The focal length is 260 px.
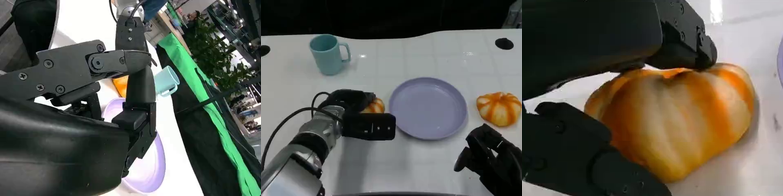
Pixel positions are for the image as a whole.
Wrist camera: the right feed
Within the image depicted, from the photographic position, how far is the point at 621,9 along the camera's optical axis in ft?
0.254

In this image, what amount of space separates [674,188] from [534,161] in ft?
0.273

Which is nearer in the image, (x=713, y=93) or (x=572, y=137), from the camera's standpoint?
(x=572, y=137)

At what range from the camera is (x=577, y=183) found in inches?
3.52

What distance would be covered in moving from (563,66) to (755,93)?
144 millimetres

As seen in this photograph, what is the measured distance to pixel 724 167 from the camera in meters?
0.141

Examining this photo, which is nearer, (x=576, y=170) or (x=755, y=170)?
(x=576, y=170)

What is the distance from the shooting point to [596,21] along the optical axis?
72 millimetres

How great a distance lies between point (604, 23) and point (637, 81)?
63 mm

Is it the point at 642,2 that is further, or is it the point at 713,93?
the point at 713,93

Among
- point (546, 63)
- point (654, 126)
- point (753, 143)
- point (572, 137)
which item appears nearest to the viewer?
point (546, 63)

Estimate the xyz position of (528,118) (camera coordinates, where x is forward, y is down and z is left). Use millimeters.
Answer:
(80, 6, 37)

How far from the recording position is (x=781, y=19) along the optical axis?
0.238m

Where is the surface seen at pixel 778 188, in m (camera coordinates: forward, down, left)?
(0.122, 0.044, -0.062)

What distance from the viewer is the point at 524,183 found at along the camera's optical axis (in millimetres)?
184

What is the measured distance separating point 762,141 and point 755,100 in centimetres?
3.5

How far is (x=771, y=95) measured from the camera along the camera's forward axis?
0.561 ft

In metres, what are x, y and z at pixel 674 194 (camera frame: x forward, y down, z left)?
(0.139, 0.053, -0.012)

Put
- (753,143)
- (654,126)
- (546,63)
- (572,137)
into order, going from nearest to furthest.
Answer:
(546,63) → (572,137) → (654,126) → (753,143)

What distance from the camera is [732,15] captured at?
27.3 centimetres

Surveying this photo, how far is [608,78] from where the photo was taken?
25.5cm

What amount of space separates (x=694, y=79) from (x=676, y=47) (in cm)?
2.6

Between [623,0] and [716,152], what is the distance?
0.308 feet
